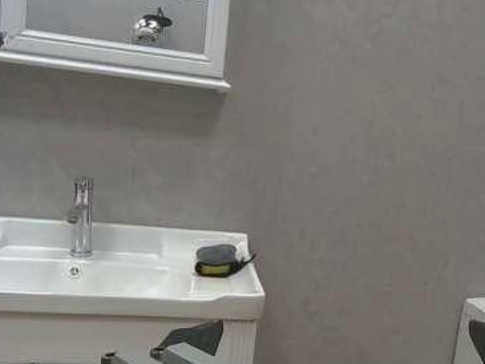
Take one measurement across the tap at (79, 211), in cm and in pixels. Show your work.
Actual size ≈ 19.4 cm
Edge pixels: (79, 177), (79, 257)
Size in pixels = 257 - 177 = 80 px
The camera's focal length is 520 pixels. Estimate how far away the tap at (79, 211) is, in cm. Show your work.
Distance from the camera = focal length · actual size / size in pixels = 520 · 19.4 / 80 = 126.1 cm
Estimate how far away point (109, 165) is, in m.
1.296
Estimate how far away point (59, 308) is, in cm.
87.1
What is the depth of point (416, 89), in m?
1.450
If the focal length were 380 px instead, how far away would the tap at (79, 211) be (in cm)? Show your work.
Distance from the camera = focal length · actual size / size in pixels = 380 · 19.4 / 80 = 92.1 cm
